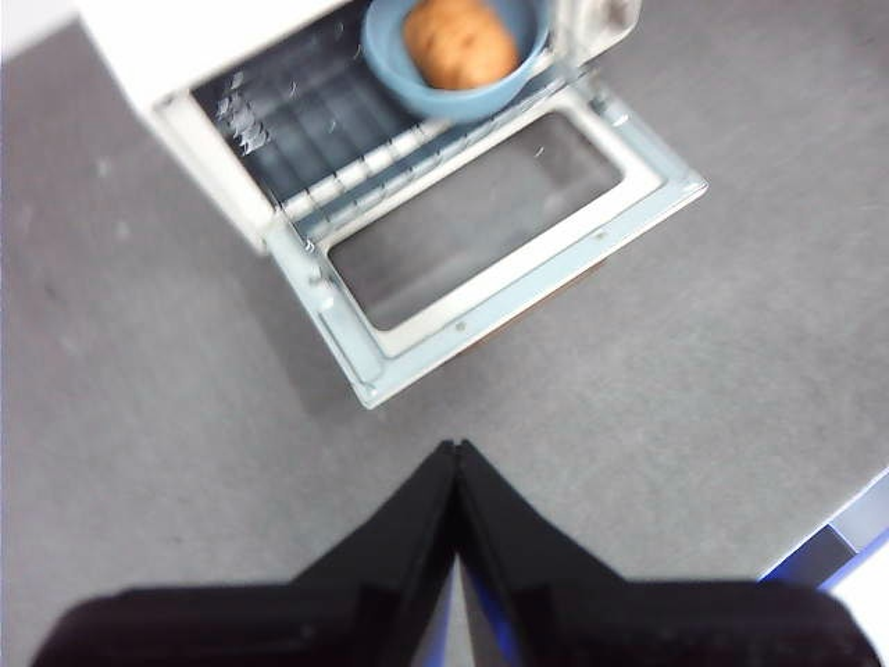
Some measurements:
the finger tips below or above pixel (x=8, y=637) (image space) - above
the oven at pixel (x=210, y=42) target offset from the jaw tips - 13 cm to the left; 10 cm up; 27 cm forward
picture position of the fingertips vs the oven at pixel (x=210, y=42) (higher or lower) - lower
